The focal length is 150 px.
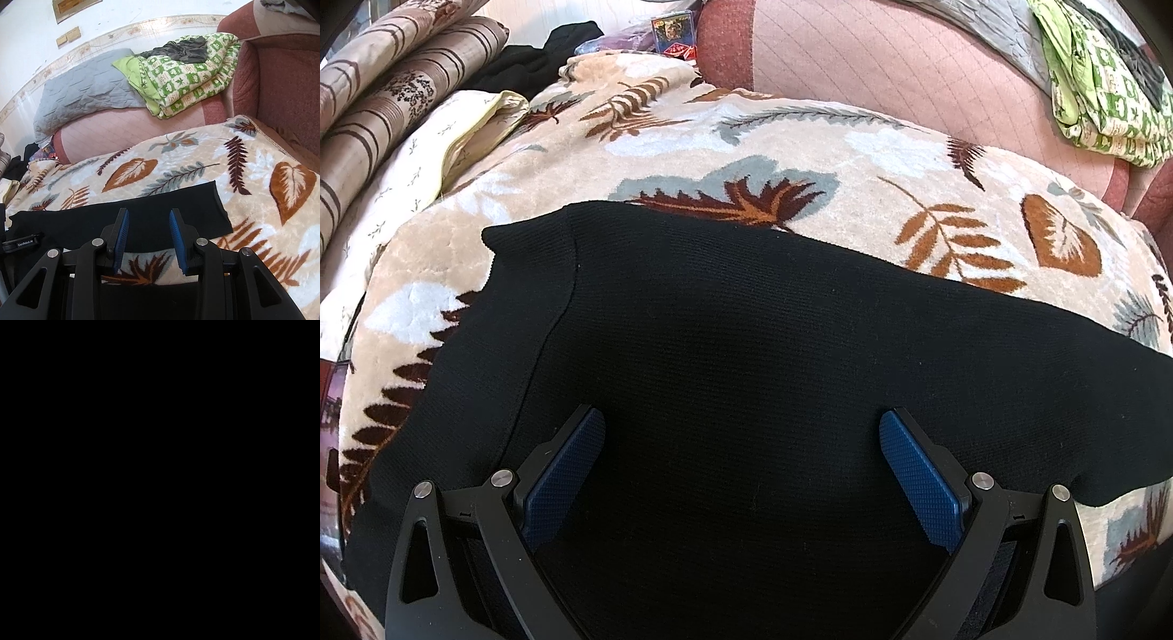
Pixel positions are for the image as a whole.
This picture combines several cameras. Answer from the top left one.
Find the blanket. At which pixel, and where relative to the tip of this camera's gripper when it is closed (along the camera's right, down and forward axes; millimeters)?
(244, 172), offset (195, -25, 172)

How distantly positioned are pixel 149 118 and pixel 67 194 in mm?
395

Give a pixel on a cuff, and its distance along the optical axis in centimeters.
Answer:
(220, 206), 20.4 centimeters

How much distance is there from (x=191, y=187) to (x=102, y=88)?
502mm

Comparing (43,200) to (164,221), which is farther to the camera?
(43,200)

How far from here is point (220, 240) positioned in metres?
0.178

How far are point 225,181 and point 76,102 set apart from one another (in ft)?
2.020

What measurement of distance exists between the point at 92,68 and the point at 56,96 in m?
0.216

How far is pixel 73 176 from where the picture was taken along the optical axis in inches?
18.53

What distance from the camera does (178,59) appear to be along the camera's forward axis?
45.5 cm

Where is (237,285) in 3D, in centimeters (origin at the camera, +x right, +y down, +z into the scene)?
(4.2, 6.3, 5.1)

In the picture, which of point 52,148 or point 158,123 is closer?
point 158,123

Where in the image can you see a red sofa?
(293, 86)

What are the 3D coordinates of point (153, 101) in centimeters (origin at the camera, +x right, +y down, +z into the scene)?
(-2.1, -20.7, 51.6)

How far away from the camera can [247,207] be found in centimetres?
21.8

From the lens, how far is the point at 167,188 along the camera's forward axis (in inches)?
12.32

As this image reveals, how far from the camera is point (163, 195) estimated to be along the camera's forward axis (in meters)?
0.284

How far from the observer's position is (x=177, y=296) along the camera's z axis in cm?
12.7

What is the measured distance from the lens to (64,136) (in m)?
0.612

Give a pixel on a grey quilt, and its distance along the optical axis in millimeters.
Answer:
(86,93), 527 millimeters

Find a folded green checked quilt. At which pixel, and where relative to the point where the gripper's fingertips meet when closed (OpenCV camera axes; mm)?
(190, 78), offset (113, -317, 321)

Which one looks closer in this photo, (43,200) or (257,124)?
(43,200)
